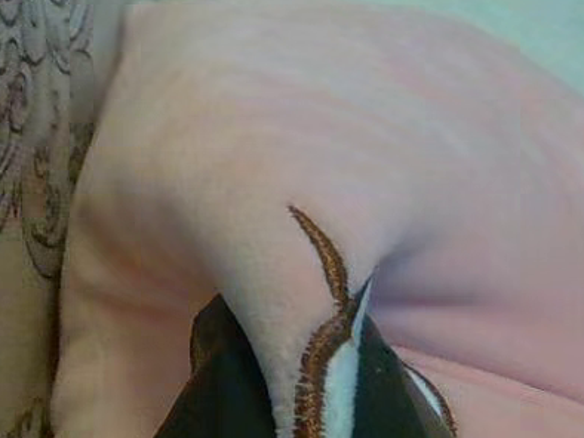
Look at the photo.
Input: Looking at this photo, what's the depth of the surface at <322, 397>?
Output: 6.3 centimetres
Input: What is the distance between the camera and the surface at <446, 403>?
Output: 10.5 centimetres
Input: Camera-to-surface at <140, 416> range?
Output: 12.1 centimetres
